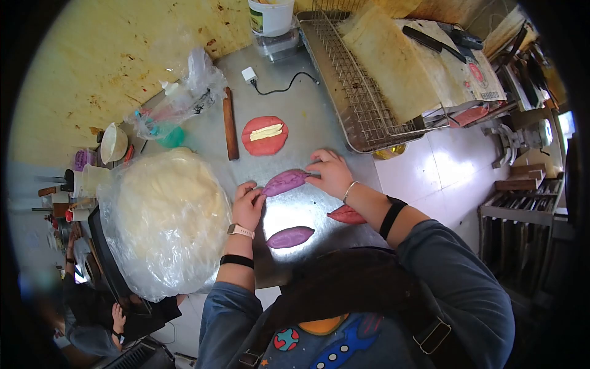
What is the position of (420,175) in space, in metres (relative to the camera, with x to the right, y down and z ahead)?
(0.995, -0.041, 1.228)

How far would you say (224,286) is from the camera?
0.32m

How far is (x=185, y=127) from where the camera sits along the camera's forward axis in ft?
1.82

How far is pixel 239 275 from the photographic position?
0.34 m

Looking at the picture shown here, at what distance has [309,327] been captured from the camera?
0.623 feet

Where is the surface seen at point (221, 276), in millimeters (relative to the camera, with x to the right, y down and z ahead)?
(-151, 203, 346)

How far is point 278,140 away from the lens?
19.83 inches

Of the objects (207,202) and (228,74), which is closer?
(207,202)

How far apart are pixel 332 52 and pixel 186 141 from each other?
1.810 ft

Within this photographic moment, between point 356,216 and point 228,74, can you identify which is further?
point 228,74

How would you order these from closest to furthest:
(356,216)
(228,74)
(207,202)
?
1. (356,216)
2. (207,202)
3. (228,74)

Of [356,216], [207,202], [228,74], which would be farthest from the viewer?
[228,74]

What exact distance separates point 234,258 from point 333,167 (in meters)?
0.30

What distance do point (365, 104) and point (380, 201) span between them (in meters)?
0.29

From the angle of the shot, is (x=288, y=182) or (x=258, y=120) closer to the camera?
(x=288, y=182)

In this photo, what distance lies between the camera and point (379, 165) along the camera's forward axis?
1.26 m

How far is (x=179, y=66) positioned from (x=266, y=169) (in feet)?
1.56

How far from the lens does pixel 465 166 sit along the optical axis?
48.81 inches

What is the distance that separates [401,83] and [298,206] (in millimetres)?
463

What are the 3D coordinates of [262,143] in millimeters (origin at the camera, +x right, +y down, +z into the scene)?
(-81, -101, 500)

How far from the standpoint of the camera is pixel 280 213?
495 millimetres

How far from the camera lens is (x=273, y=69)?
1.744 ft

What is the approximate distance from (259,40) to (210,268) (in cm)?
65.1
